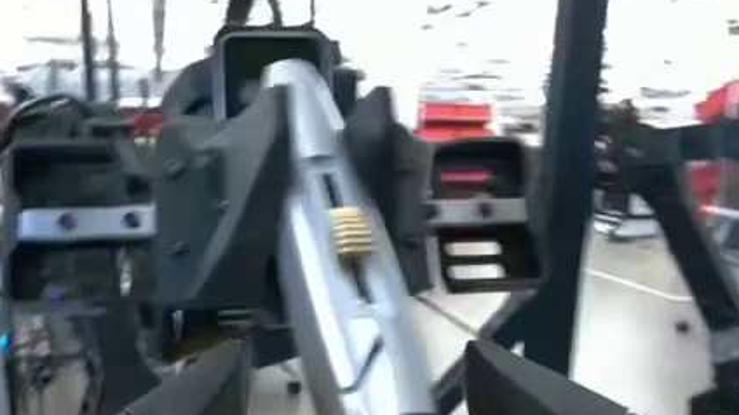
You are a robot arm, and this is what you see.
(1) With 3cm more along my pointing direction, would I still be short of the silver utility knife at 345,349?
Solution: no
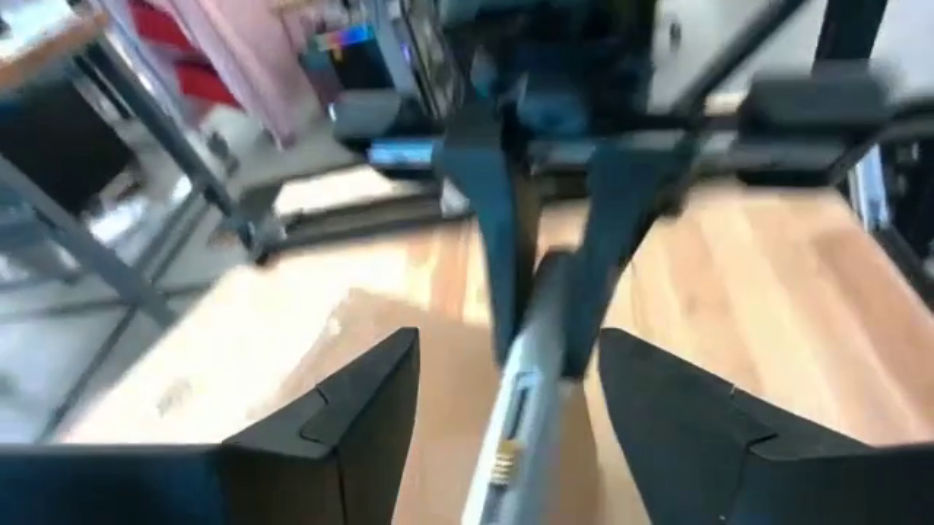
(2) With 4.8cm more along my pointing direction, would I still be short of the slim silver utility knife at 529,382?
Solution: no
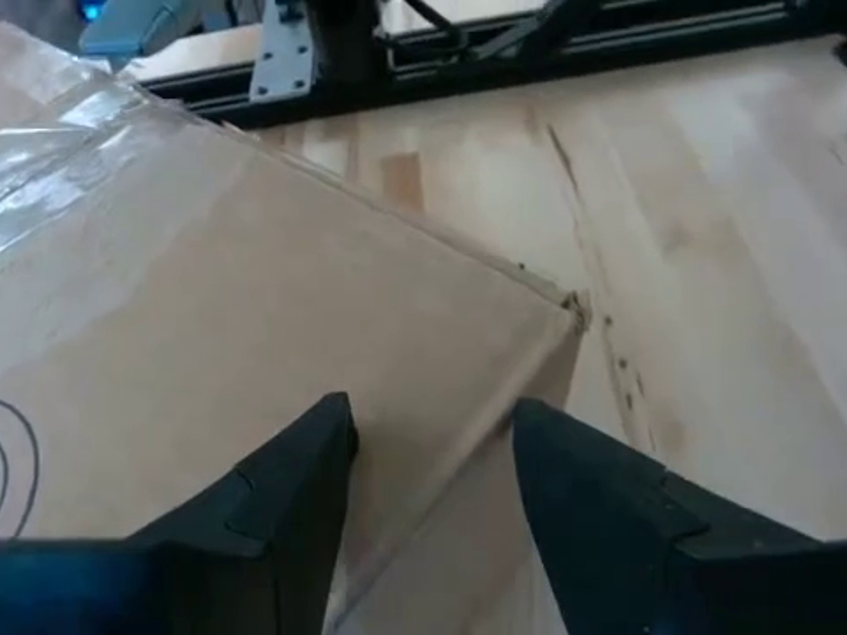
(3) With 6.6cm more along my pointing direction, would I still be short of the box at 163,318?
Solution: no
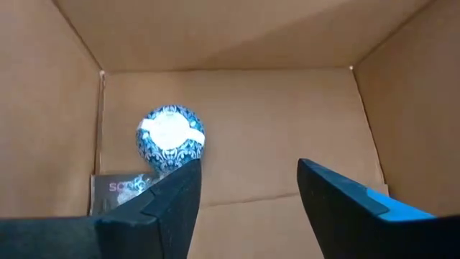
(4) With 4cm more along my pointing direction, would I still be short of the blue-and-white patterned ball at 170,138?
Solution: yes
